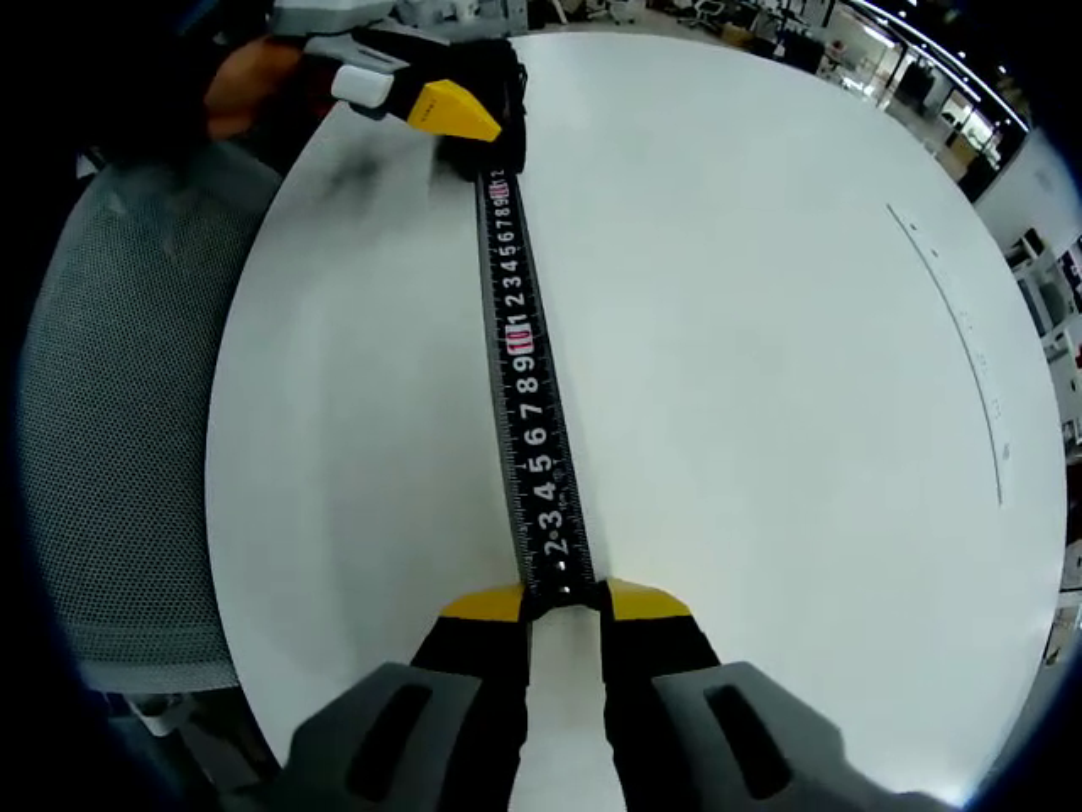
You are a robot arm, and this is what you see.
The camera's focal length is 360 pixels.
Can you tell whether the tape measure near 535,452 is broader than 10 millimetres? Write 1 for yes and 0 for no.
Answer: 1
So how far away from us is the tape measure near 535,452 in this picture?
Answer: 13.0 centimetres, roughly.
